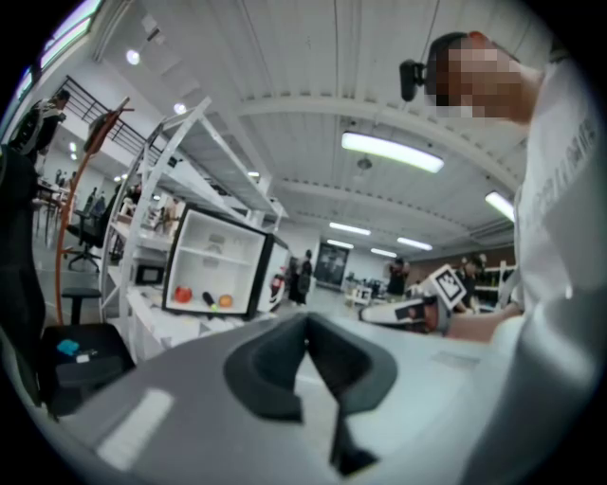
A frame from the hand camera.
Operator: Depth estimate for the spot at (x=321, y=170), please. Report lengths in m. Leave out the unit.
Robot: 2.574
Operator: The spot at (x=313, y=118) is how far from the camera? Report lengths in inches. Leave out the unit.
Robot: 58.6
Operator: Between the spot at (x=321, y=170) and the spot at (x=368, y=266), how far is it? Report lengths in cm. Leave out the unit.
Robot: 399.0
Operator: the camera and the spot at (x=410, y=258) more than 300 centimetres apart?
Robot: Yep
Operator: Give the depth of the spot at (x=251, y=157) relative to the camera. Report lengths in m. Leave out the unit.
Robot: 2.131
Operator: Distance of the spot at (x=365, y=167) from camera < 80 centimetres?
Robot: Nope
